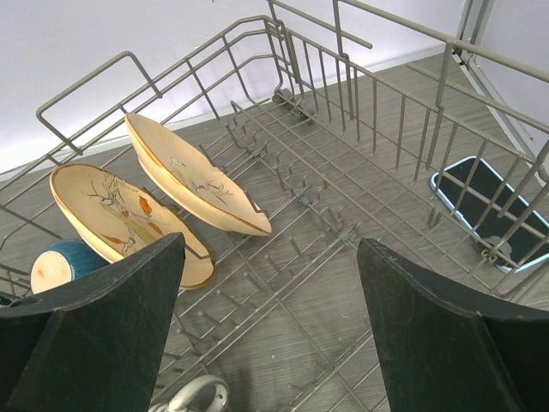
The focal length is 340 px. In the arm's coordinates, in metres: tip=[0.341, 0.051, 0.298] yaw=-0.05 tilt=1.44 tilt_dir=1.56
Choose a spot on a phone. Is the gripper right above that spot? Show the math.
Phone: at (488, 184)
Where the gripper would land: (333, 348)
Error right in the image ≈ 0.214 m
Error up in the image ≈ 0.188 m
Image right, in the arm's axes = (cos(yaw), sin(yaw)) = (cos(-0.05), sin(-0.05)) = (0.999, -0.050)
Image up, in the arm's axes = (-sin(yaw), cos(yaw)) = (0.050, 0.999)
Move = error right × image right + error up × image up = 0.214 × (0.999, -0.050) + 0.188 × (0.050, 0.999) = (0.223, 0.177) m
Target = tip + move = (0.341, 0.051) + (0.223, 0.177) = (0.564, 0.228) m
Length of the move = √(0.223² + 0.177²) = 0.285 m
Lined up (within 0.02 m)? 0.285 ≥ 0.02, so no
